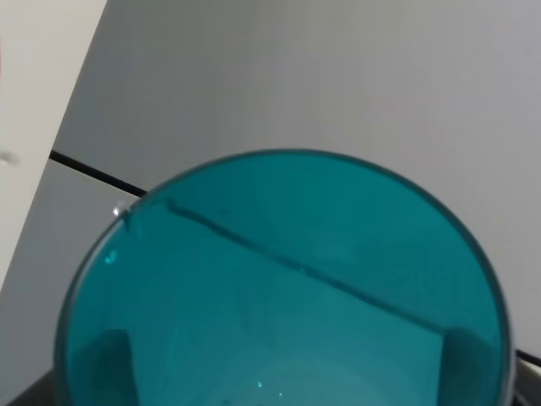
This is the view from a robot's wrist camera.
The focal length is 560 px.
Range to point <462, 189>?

About 335 mm from the camera.

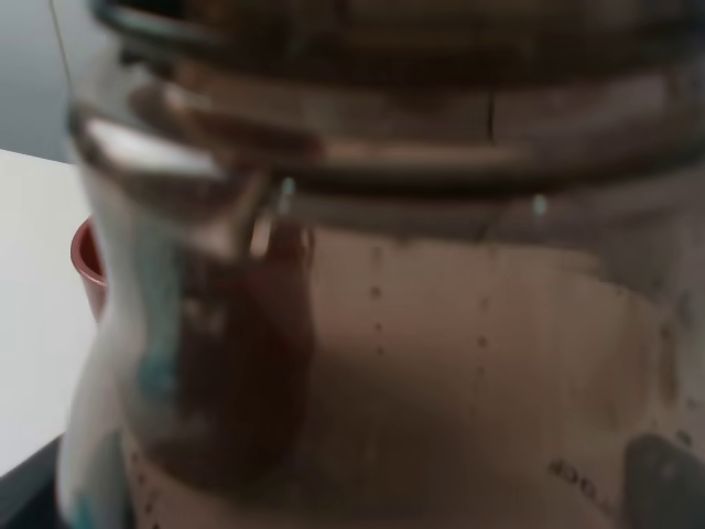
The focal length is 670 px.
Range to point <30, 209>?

About 460 mm from the camera.

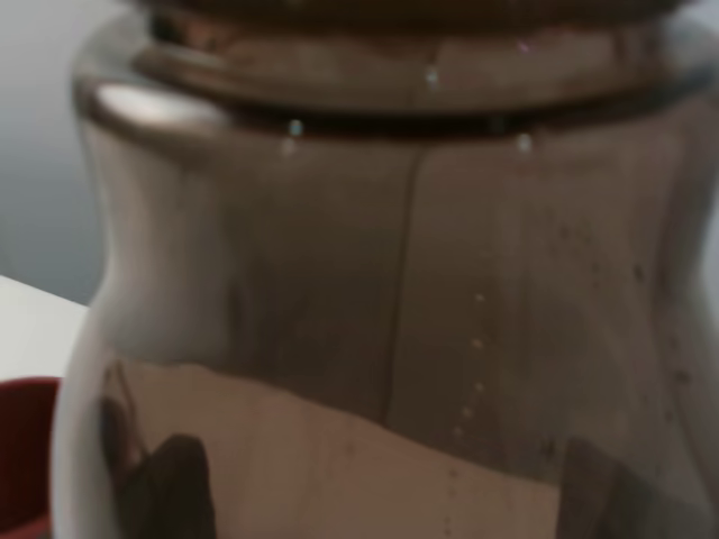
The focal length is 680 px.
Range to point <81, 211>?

About 597 mm from the camera.

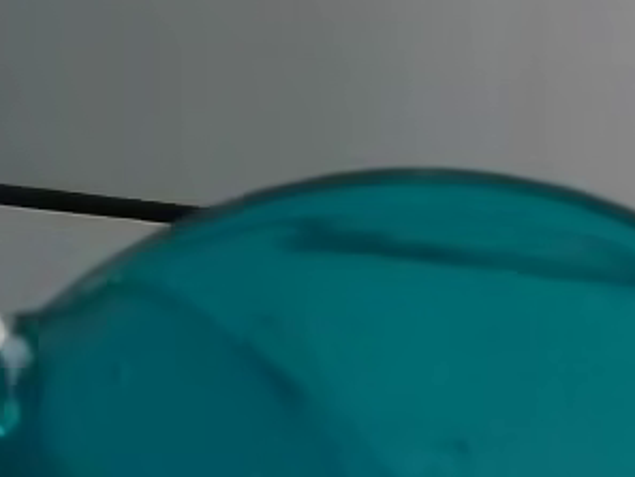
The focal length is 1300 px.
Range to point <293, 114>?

About 373 mm from the camera.

